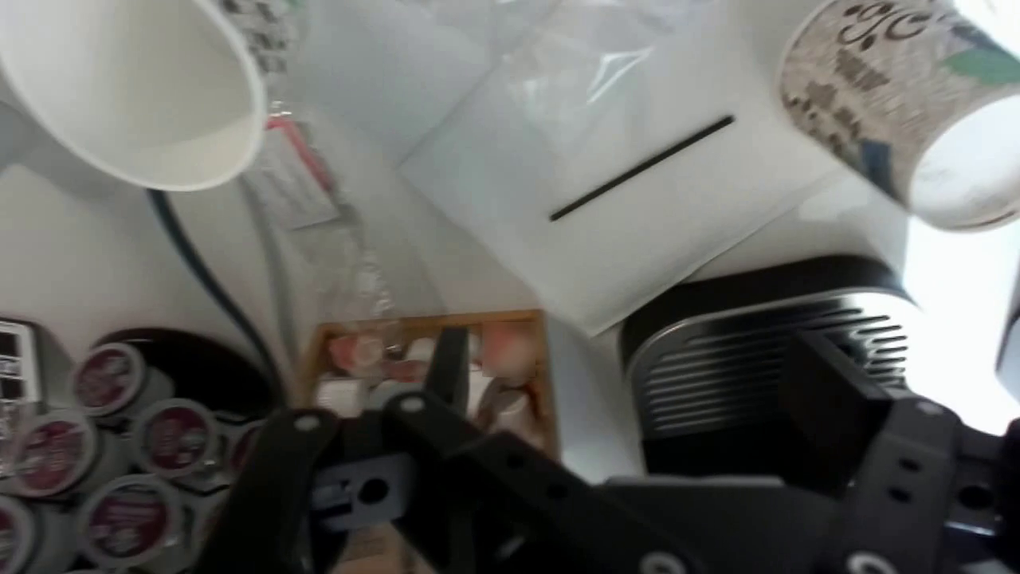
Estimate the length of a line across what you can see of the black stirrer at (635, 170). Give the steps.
Actual span ≈ 12.1 cm
Endpoints: (549, 218), (733, 116)
Apparent span = √((733 - 549)² + (218 - 116)²) = 210 px
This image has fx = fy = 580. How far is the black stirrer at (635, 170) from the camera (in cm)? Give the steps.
Depth = focal length · actual span / apparent span = 580 · 12.1 / 210 = 33.4 cm
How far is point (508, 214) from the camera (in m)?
0.371
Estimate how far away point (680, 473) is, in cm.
43.1
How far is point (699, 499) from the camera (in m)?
0.093
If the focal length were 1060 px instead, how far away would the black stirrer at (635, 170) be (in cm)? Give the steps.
Depth = focal length · actual span / apparent span = 1060 · 12.1 / 210 = 61.1 cm
